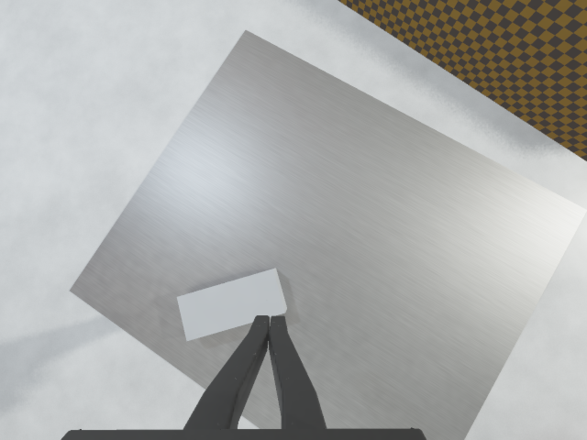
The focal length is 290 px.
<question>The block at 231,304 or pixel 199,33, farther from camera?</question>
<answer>Pixel 199,33.</answer>
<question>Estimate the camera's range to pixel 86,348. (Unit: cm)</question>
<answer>28.5 cm.</answer>
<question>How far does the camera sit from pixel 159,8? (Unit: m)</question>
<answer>0.328 m.</answer>
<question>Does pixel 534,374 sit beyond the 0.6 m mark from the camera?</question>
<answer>No.</answer>
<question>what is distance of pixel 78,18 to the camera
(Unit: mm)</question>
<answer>334 mm.</answer>
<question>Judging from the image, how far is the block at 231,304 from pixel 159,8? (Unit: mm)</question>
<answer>341 mm.</answer>
